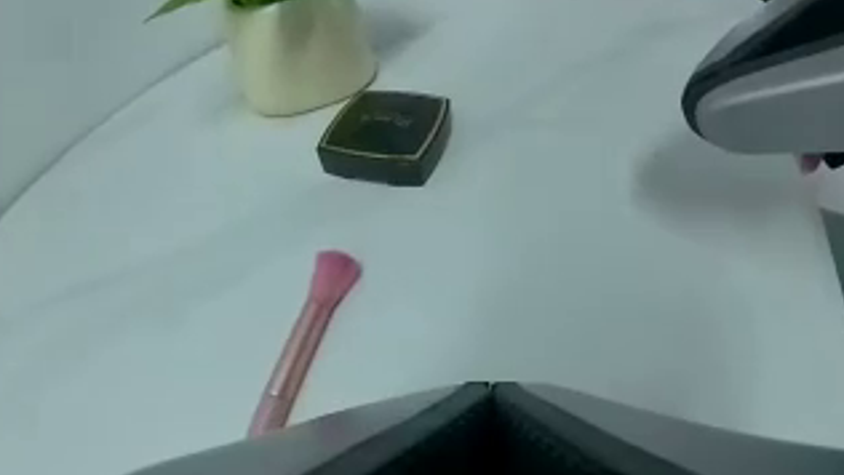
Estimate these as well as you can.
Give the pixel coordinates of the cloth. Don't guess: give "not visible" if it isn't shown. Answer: not visible
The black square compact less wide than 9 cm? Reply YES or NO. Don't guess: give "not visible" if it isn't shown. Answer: YES
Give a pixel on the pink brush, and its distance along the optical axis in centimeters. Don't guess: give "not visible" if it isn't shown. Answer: (305, 337), 15 cm
